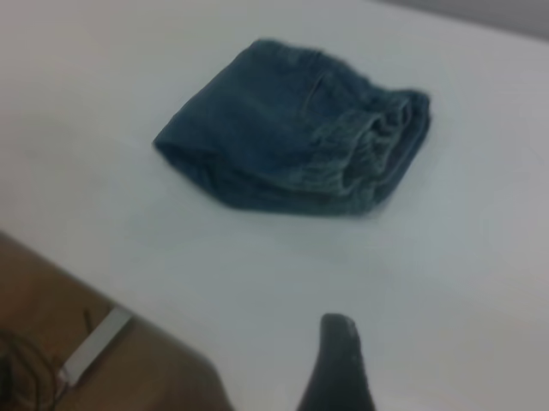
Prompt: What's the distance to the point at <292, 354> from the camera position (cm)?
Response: 44.8

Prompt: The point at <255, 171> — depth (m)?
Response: 0.552

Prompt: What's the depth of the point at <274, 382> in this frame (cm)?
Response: 43.6

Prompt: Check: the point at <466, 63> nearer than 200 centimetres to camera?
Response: Yes

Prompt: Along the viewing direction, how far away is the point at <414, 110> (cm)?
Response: 59.6

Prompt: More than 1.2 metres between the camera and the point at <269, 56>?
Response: No

